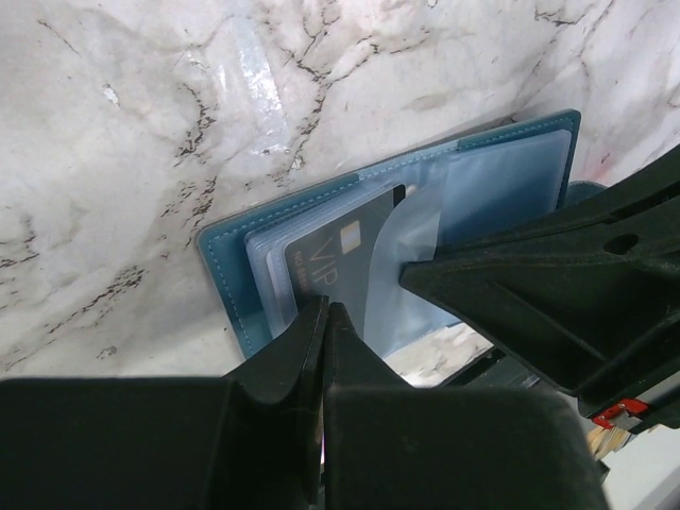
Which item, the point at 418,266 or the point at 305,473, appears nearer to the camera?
the point at 305,473

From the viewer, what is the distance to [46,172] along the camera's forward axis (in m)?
0.100

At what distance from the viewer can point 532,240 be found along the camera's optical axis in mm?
150

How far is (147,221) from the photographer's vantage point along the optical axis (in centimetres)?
11.9

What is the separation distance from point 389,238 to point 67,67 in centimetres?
11.0

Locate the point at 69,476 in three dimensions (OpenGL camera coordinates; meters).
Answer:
(-0.019, -0.015, -0.029)

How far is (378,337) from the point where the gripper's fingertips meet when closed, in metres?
0.050

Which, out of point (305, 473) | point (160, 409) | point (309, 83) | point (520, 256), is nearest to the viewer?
point (160, 409)

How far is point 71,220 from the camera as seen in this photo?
0.355ft

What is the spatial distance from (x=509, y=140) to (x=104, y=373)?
0.553 feet

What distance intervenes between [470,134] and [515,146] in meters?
0.020

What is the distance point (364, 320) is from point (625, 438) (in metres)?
0.709

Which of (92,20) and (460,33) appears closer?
(92,20)

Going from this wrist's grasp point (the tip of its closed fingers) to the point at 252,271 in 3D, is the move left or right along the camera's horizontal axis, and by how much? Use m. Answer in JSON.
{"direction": "left", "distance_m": 0.024}

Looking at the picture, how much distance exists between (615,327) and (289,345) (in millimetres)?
119

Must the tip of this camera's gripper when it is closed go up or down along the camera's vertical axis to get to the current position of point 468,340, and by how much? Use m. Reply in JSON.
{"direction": "down", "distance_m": 0.031}

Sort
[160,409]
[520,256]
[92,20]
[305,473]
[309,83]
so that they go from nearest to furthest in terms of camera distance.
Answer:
1. [160,409]
2. [305,473]
3. [92,20]
4. [309,83]
5. [520,256]

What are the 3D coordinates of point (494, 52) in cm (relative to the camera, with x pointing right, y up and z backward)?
(5.6, 7.6, -15.1)

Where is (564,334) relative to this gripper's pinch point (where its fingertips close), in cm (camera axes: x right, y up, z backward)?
(8.7, -0.8, -0.2)

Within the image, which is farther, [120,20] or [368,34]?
[368,34]

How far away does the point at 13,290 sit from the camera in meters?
0.110

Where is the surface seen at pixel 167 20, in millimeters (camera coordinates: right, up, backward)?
(-41, 56, -97)

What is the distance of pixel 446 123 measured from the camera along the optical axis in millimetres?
157

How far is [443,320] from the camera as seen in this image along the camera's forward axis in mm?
209

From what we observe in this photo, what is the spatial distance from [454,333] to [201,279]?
15.8cm

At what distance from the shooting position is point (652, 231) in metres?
0.122

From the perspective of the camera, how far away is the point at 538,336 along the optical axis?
163 mm
